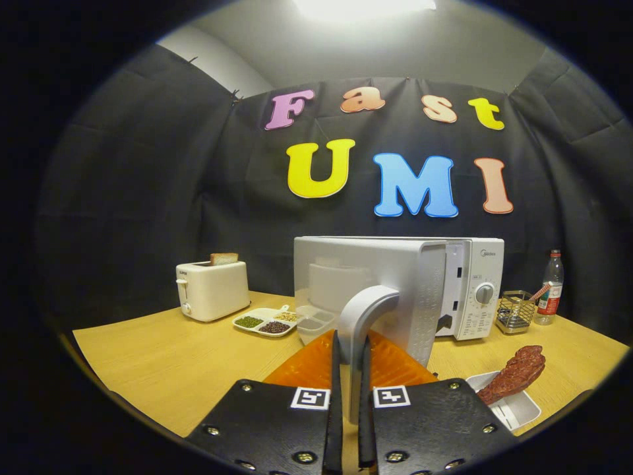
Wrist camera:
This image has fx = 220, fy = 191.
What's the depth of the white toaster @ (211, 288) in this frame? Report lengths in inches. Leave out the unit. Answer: 19.9
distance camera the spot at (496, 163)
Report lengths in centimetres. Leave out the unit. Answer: 65.4
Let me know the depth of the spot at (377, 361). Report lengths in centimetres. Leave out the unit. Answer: 8.8
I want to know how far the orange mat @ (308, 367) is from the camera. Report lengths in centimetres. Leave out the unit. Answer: 8.7
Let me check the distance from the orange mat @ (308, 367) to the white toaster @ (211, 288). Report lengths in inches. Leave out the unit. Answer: 19.9
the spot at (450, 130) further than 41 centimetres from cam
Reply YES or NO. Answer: YES
